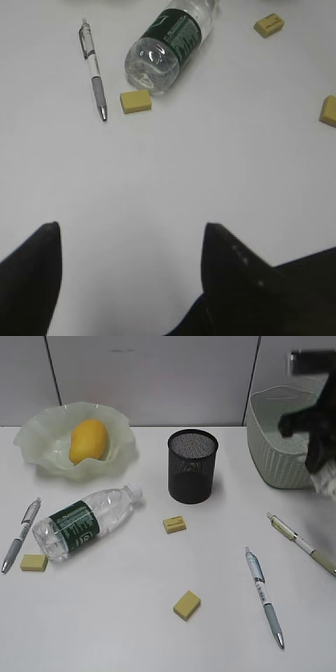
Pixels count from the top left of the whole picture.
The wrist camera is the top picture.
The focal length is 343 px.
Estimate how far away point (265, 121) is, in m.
0.390
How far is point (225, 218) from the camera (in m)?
0.338
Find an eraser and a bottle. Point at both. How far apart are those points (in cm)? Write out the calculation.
Eraser: pixel (135, 100), depth ≈ 37.8 cm
Bottle: pixel (172, 42), depth ≈ 35.9 cm
Gap in the image plane ≈ 6.9 cm
Depth gap = 37.8 - 35.9 = 1.9 cm
Straight-line distance = √(gap in the image plane² + depth gap²) = √(6.9² + 1.9²) = 7.2 cm
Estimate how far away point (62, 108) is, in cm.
37.9
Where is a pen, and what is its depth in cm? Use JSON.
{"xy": [93, 70], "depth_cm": 39.4}
